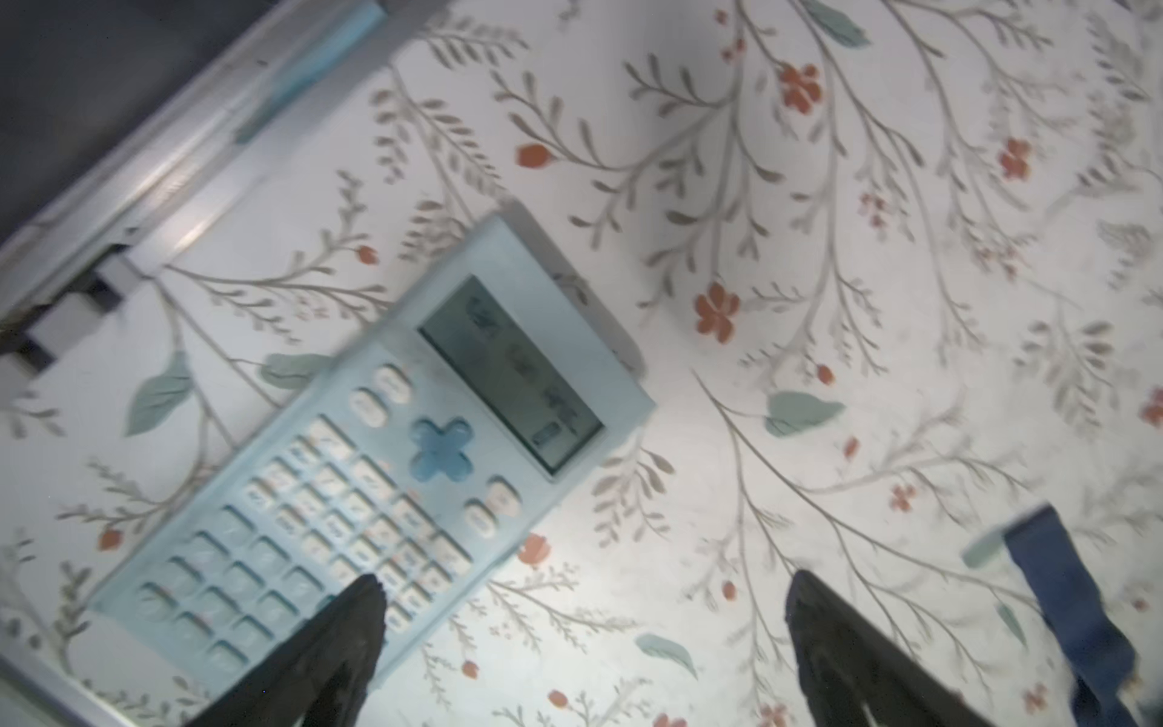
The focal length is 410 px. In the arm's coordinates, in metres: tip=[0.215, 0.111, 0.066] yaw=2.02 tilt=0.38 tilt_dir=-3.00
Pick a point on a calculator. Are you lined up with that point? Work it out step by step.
Calculator: at (377, 453)
Spot straight below the gripper: (559, 496)
Offset right in the picture ≈ -0.057 m
Offset up in the picture ≈ 0.023 m
Picture right, in the arm's axes = (cos(yaw), sin(yaw)) = (cos(2.02), sin(2.02)) = (-0.434, 0.901)
Picture up, in the arm's axes = (-sin(yaw), cos(yaw)) = (-0.901, -0.434)
Move = offset right × picture right + offset up × picture up = -0.057 × (-0.434, 0.901) + 0.023 × (-0.901, -0.434) = (0.004, -0.061) m
New position = tip + move = (0.215, 0.111) + (0.004, -0.061) = (0.219, 0.050) m
Length of the move = √(0.004² + (-0.061)²) = 0.061 m
Lined up (within 0.02 m)? 0.061 ≥ 0.02, so no
